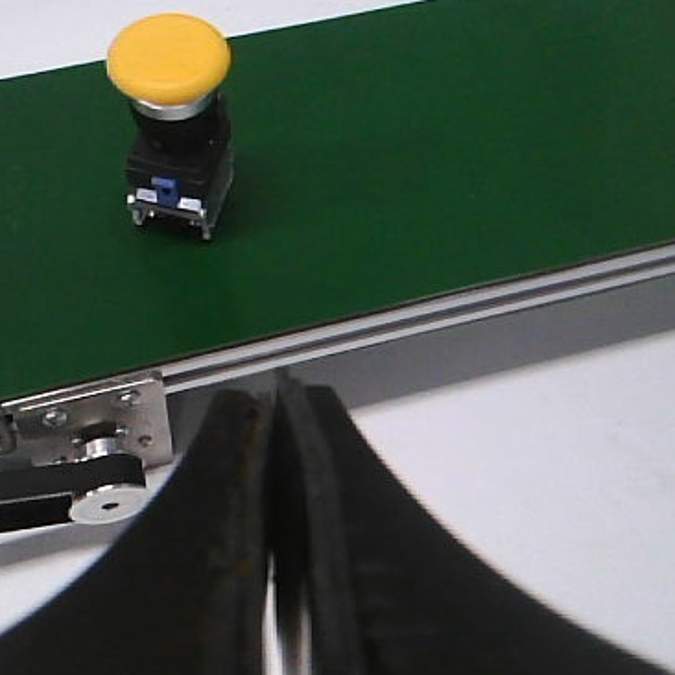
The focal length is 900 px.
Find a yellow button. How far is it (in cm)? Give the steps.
Pixel: (166, 59)
Edges: (107, 59), (229, 59)
Apparent size = 229 - 107 = 122 px
Physical size: about 3.7 cm
Depth = focal length * physical size / apparent size = 900 * 3.7 / 122 = 27.3 cm
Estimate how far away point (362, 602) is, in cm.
7.0
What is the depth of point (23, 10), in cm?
51.2
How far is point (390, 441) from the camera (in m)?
0.358
